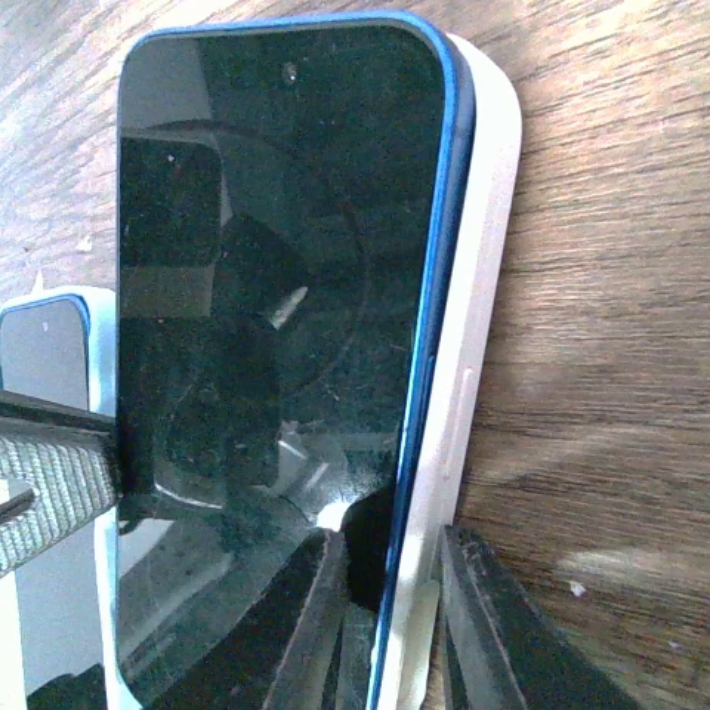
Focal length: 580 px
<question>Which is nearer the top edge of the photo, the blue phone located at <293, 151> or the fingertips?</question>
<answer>The blue phone located at <293, 151>.</answer>
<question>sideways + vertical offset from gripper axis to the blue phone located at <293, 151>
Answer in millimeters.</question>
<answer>16 millimeters left / 62 millimeters up.</answer>
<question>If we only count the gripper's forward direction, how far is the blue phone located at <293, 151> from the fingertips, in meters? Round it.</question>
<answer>0.02 meters.</answer>
